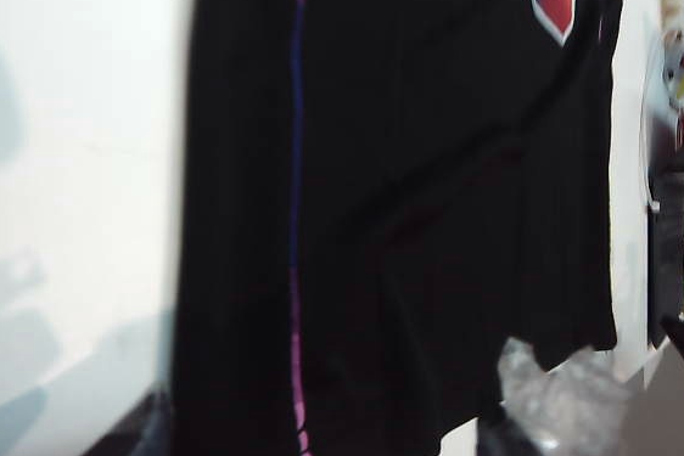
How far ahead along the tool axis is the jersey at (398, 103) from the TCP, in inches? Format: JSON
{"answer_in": 6}
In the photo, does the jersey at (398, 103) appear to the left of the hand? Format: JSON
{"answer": false}
